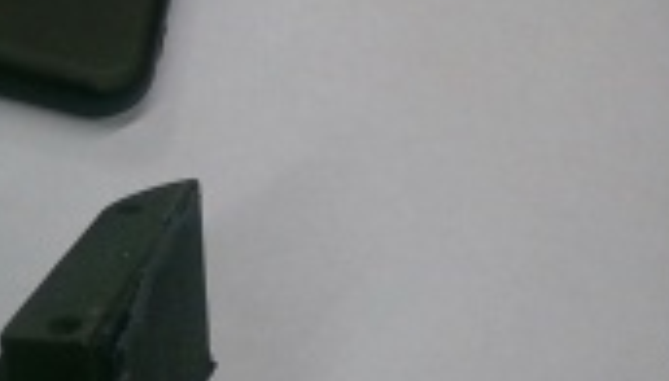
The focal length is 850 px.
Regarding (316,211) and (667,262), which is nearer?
(316,211)

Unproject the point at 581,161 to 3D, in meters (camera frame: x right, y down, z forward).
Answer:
(0.067, -0.008, 0.226)

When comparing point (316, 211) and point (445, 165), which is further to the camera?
point (445, 165)

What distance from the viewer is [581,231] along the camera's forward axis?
21.2 centimetres

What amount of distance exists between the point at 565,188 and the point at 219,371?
0.107m

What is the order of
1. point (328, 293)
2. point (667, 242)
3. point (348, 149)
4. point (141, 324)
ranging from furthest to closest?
point (667, 242)
point (348, 149)
point (328, 293)
point (141, 324)

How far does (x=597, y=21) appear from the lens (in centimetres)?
26.2

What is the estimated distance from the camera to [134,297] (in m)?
0.077

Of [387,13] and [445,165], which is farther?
[387,13]

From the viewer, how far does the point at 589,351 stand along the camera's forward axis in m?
0.193

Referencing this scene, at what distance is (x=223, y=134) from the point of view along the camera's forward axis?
0.616 feet

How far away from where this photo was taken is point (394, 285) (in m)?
0.183

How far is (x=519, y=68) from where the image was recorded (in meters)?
0.237

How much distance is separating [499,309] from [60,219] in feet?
0.316

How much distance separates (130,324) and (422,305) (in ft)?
0.379

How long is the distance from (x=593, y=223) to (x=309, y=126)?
7.8 cm

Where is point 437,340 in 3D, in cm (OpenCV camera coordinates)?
(2.2, 3.2, 18.0)

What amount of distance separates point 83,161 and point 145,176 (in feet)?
0.041

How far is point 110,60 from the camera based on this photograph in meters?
0.176

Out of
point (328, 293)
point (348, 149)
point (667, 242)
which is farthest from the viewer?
point (667, 242)

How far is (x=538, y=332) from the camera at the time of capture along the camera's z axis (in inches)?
7.50

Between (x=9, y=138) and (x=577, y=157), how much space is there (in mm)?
141

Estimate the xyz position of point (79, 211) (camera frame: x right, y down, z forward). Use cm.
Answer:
(-4.9, 0.4, 16.5)
